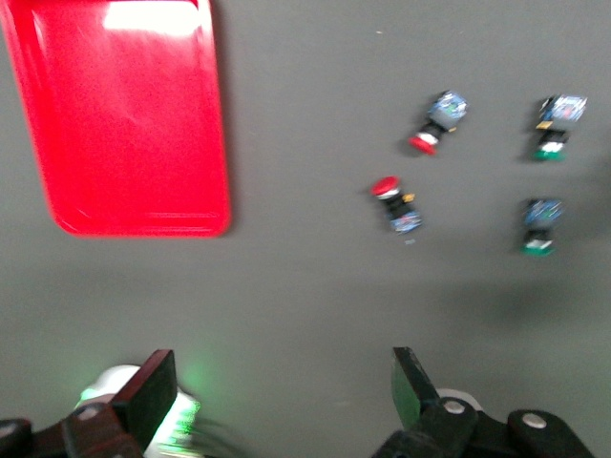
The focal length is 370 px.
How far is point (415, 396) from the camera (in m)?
0.115
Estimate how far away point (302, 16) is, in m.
0.466
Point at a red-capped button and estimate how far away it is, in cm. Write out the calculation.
Pixel: (389, 183)
Edge pixels: (371, 192), (398, 178)
Size in the image = √((398 - 371)² + (192 - 178)²) = 30 px
Actual size ≈ 4.1 cm
Distance = focal length · actual size / size in the image = 370 · 4.1 / 30 = 50.6 cm
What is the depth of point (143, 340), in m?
0.632
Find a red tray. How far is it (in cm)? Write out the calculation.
Pixel: (117, 80)
Edge pixels: (29, 125), (220, 107)
Size in the image = √((220 - 29)² + (125 - 107)²) = 192 px
Actual size ≈ 26.6 cm
Distance = focal length · actual size / size in the image = 370 · 26.6 / 192 = 51.3 cm
